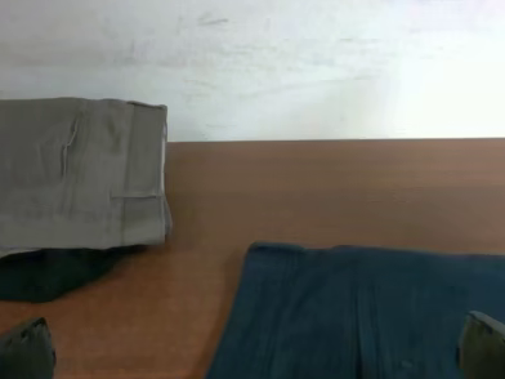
Prompt: How far do I need to slide sideways to line up with the navy garment seen at <339, 340>? A rough figure will do.
Response: 2 in to the right

Prompt: How far past the fingertips, in the pointing direction, is the navy garment seen at <339, 340>? A rough figure will do.
Response: 6 in

Prompt: What's the tool-frame vertical offset between the gripper's line and the navy garment seen at <339, 340>? A rough figure will do.
Response: 6 in down

